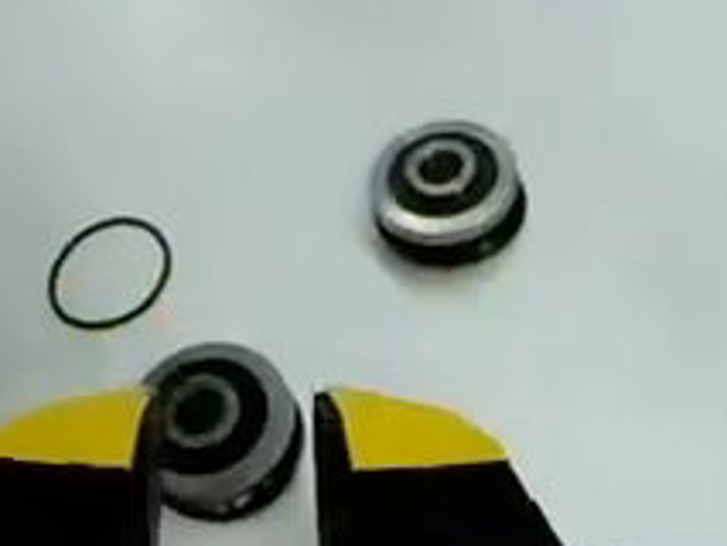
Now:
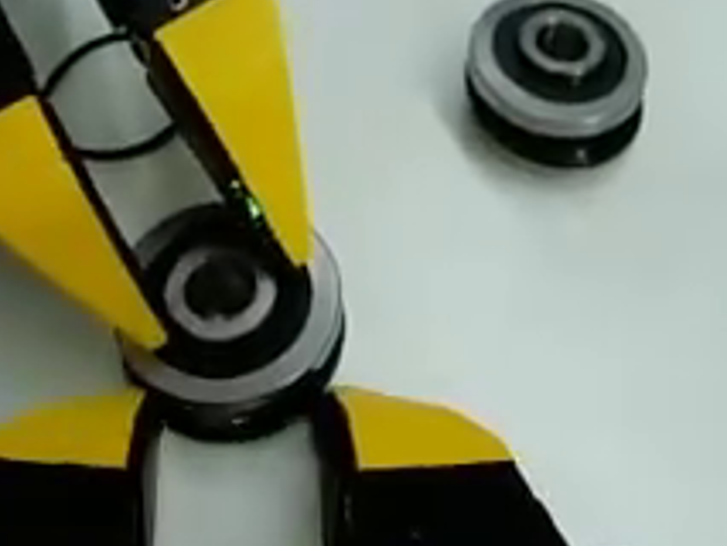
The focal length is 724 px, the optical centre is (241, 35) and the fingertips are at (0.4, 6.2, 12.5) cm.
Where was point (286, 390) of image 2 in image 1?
[265, 470]
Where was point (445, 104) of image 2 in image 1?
[361, 237]
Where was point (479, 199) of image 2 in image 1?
[403, 302]
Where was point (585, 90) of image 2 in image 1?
[470, 198]
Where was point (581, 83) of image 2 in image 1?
[465, 194]
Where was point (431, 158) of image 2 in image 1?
[362, 278]
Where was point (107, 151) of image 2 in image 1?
[105, 320]
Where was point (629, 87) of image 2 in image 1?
[506, 185]
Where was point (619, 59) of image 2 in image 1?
[491, 168]
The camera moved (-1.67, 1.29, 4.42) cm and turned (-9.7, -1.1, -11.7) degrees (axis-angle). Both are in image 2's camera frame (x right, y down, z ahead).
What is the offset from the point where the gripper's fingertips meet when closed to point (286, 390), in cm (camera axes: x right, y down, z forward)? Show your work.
In image 1: (265, 470)
Lens distortion: too large to triangulate
Estimated depth ≈ 10.9 cm
Right of the camera ≈ 0.7 cm
Down from the camera ≈ 5.8 cm
Offset = (right, down, depth) − fingertips = (0.7, 5.8, 10.9) − (0.4, 6.2, 12.5) = (0.3, -0.4, -1.6) cm
Between the fingers? yes
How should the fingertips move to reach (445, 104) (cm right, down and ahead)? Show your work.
In image 1: (361, 237)
Lens distortion: small
With the camera's turn undone = (361, 237) rotated by (9.7, 1.1, 11.7) degrees = (341, 131)
Shift in x = 341 − 445 = -104 px
Pixels from centre = 341 − 241 = 100 px
Depth = (focal length × move right − pixels from centre × move ahead) ÷ shift = (724 × (-1.67) − 100 × 4.42) ÷ (-104) = (-1209.08 − 442) ÷ (-104) = -1651.08 ÷ (-104) = 15.9 cm
Right of the camera = (x − centre x) × depth ÷ focal length = (445 − 241) × 15.9 ÷ 724 = 4.5 cm
Down from the camera = (y − centre y) × depth ÷ focal length = (104 − 35) × 15.9 ÷ 724 = 1.5 cm
Offset = (right, down, depth) − fingertips = (4.5, 1.5, 15.9) − (0.4, 6.2, 12.5) = (4.1, -4.7, 3.4) cm
Between the fingers? no
